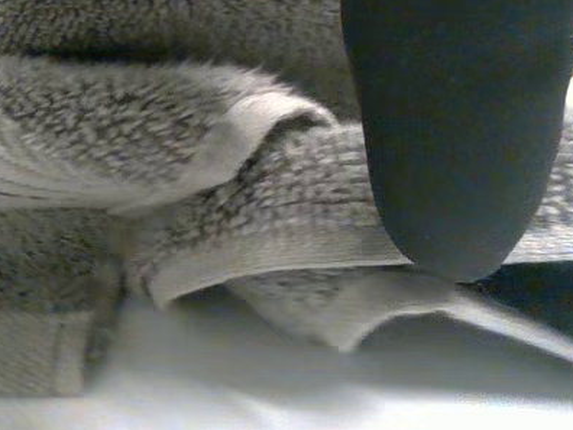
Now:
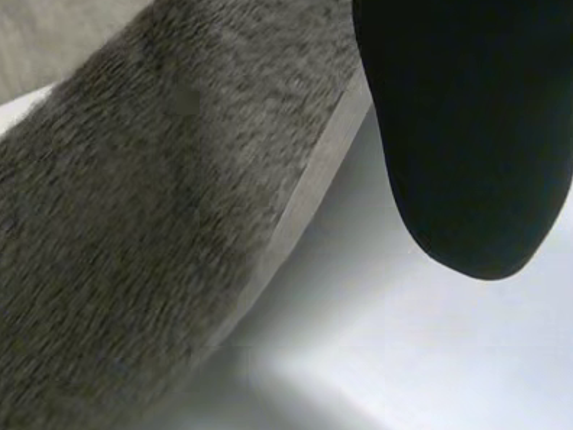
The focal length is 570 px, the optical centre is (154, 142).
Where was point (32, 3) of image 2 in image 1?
out of view
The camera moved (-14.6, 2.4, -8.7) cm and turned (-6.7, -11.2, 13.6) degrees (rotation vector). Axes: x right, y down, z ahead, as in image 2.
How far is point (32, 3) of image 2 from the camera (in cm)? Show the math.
In image 1: out of view, so can't triangulate
Estimated depth ≈ 69.6 cm
